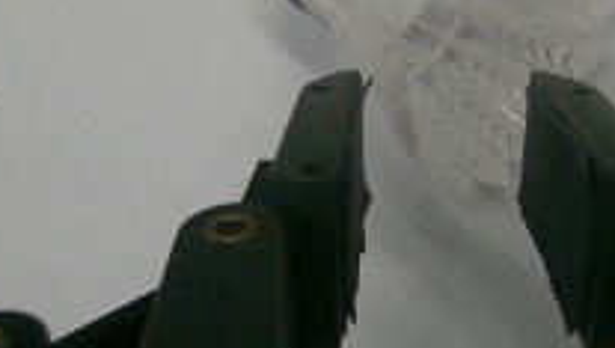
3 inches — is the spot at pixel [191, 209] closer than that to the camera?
No.

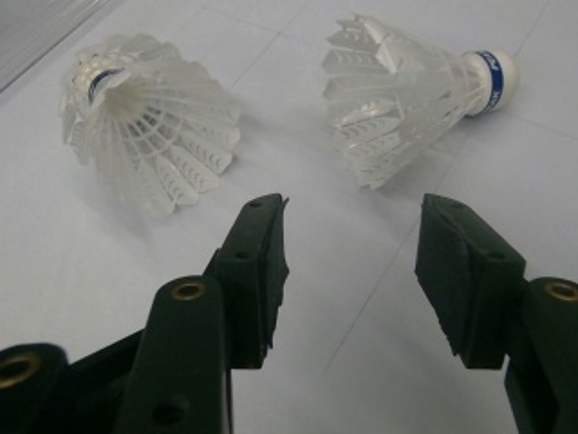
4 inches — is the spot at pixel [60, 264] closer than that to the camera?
No.

